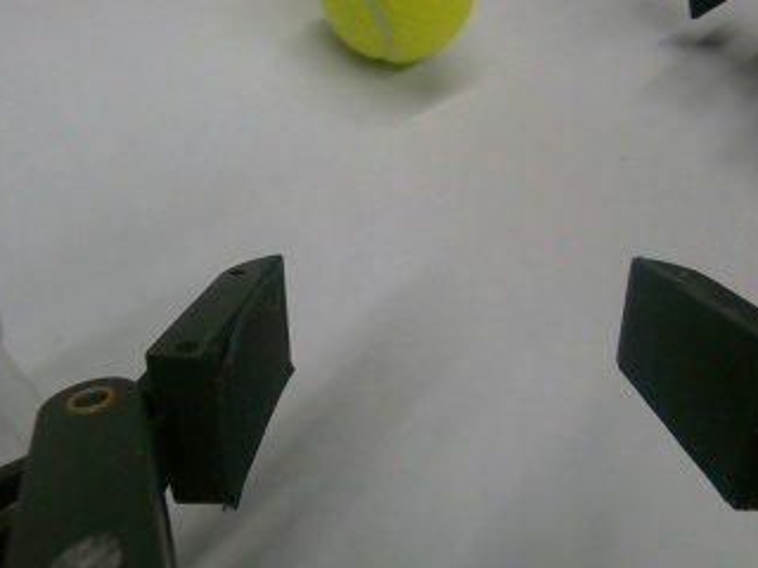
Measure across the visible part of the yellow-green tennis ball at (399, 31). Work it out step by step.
True size ≈ 5.0 cm
Opposite edges: (335, 31), (458, 31)
Apparent size = 458 - 335 = 123 px
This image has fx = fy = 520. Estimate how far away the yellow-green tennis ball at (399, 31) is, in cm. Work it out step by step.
Distance from the camera = focal length · true size / apparent size = 520 · 5.0 / 123 = 21.1 cm
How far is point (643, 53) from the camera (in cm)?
30.6
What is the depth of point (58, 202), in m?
0.153
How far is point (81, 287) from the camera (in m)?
0.141
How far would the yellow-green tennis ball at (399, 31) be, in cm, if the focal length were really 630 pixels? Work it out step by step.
Distance from the camera = focal length · true size / apparent size = 630 · 5.0 / 123 = 25.6 cm
